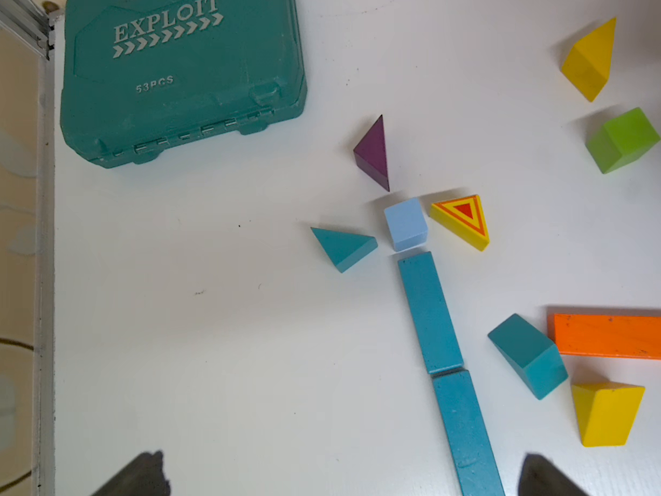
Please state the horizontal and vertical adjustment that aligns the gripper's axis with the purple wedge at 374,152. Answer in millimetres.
Move the gripper 29 mm right and 30 mm up.
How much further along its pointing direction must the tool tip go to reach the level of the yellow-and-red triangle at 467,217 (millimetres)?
Approx. 213 mm.
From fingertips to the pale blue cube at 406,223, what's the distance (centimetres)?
It's 22.3 cm.
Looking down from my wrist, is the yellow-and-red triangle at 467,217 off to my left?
No.
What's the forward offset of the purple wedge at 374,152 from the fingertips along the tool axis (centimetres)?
The purple wedge at 374,152 is 26.1 cm ahead.
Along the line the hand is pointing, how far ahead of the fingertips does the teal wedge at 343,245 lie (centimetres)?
About 21.6 cm.
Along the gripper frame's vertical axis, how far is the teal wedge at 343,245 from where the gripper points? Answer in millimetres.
In the gripper's frame, the vertical correction needed to align with the teal wedge at 343,245 is 33 mm down.
